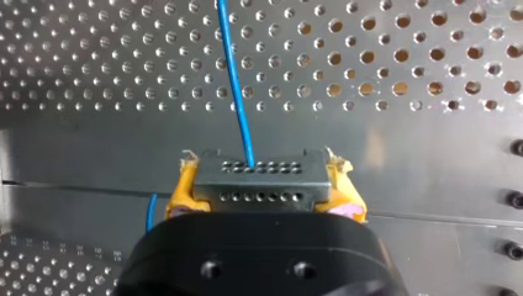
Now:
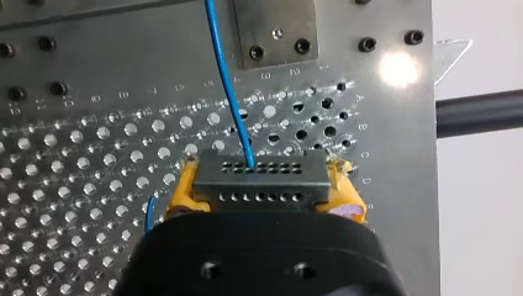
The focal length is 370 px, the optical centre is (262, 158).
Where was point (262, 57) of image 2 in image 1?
out of view
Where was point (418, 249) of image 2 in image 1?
out of view
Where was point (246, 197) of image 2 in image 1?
moved
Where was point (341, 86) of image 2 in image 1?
out of view
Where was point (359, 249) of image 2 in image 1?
on the gripper
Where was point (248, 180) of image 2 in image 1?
moved
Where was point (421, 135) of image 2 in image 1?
out of view
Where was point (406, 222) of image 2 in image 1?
out of view
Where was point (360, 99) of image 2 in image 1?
out of view
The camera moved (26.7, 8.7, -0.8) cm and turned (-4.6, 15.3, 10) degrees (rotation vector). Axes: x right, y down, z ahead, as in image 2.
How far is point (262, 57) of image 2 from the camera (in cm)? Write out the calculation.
Same point in image 1: out of view, so can't triangulate
Depth by eye ≈ 25.3 cm
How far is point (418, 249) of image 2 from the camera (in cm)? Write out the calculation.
Same point in image 1: out of view, so can't triangulate
Depth by eye ≈ 30.2 cm
